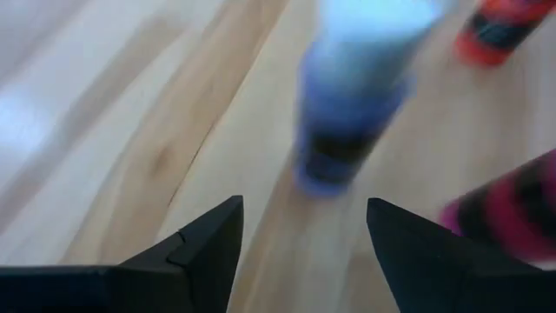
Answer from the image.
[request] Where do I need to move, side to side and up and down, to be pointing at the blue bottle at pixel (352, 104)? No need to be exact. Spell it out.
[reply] Right one centimetre / up four centimetres.
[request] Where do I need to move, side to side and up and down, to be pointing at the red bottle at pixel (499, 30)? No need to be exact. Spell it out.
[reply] Right eleven centimetres / up seven centimetres.
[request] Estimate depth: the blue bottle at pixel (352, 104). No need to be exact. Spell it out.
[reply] Eight centimetres.
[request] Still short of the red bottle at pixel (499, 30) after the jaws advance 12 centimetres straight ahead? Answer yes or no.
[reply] No.
